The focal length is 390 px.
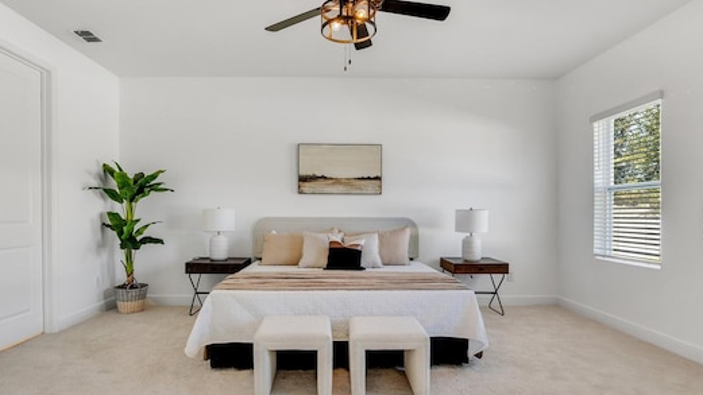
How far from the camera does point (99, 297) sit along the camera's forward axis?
4.30 m

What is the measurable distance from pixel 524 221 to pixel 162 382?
4417 millimetres

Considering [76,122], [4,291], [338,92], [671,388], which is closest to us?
[671,388]

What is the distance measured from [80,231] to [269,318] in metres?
2.78

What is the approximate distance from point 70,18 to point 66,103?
3.13 feet

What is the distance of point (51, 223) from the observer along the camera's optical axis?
3.62 meters

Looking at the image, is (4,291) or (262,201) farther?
(262,201)

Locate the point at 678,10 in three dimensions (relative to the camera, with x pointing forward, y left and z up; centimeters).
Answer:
(343, -271, 156)

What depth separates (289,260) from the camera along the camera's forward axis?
431cm

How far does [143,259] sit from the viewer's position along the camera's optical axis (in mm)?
4771

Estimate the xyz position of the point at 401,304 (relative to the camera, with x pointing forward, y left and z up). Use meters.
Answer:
(2.95, -0.37, -0.82)

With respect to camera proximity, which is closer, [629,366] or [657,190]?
[629,366]

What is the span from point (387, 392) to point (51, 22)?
13.7ft

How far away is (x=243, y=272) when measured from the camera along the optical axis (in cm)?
368

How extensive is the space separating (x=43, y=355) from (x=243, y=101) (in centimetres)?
337

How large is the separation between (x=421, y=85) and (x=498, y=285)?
271 cm

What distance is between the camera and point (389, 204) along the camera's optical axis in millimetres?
4997

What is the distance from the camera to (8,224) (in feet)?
10.5

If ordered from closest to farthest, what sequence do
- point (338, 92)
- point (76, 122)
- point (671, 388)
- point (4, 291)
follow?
point (671, 388), point (4, 291), point (76, 122), point (338, 92)

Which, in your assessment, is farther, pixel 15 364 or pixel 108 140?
pixel 108 140

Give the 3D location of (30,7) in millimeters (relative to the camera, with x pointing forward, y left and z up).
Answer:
(3139, 2681, 1582)

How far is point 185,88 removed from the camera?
4886 millimetres

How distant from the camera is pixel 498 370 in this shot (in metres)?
2.91
